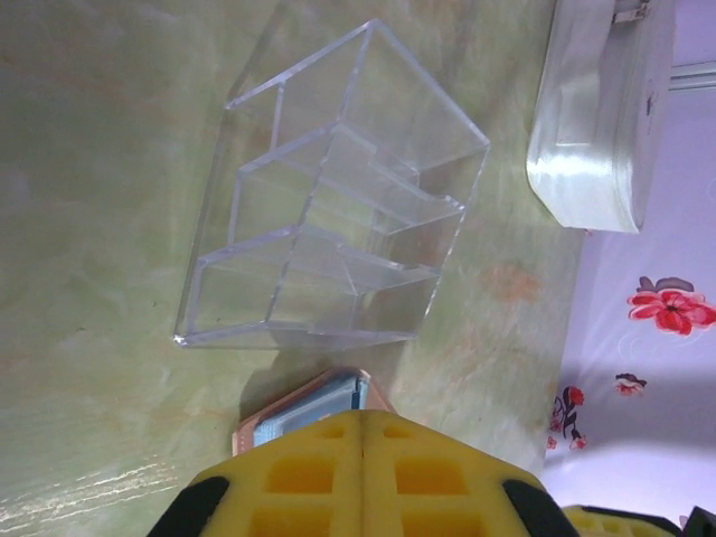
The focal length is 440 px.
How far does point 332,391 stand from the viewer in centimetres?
23.1

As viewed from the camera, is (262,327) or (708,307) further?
(708,307)

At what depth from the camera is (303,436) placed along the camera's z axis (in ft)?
0.254

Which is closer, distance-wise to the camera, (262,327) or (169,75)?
(169,75)

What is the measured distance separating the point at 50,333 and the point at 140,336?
0.028 metres

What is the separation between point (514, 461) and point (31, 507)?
1.831ft

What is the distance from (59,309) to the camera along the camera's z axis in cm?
13.3

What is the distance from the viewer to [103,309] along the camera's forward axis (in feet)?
0.470

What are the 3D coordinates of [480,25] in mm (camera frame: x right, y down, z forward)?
(92, -182, 326)

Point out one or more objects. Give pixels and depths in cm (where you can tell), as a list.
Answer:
- clear ridged plastic tray (336, 224)
- card holder (293, 412): 21.0 cm

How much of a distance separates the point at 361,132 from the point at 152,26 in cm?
11.5

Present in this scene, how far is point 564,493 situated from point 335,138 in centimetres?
81.5

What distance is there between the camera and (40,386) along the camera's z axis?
13.2 cm

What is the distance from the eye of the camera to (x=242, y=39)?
0.170 metres

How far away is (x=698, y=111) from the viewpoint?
0.687m

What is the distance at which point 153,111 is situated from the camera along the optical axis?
0.147 meters

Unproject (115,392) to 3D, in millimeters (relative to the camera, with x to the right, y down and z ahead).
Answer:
(-83, 43, 150)

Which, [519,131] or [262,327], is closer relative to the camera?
[262,327]
